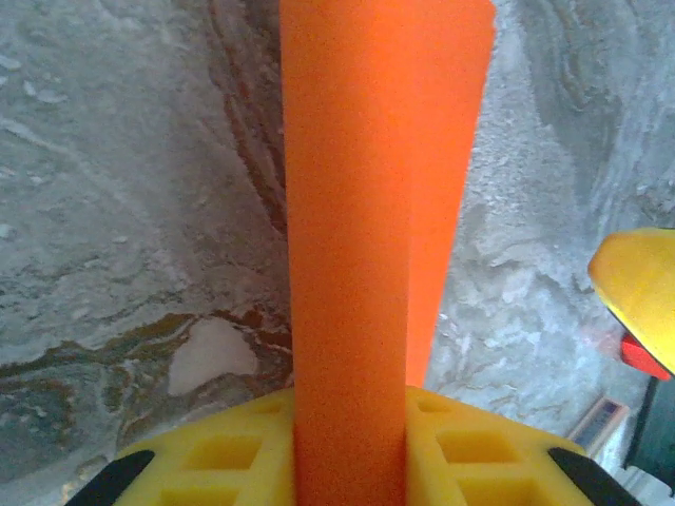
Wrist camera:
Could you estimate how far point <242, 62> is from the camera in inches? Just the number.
3.2

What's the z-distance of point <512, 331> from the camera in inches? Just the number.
7.3

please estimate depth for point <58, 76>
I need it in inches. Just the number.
2.5

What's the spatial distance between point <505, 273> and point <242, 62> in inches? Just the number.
5.1

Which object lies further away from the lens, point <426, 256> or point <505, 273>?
point <505, 273>

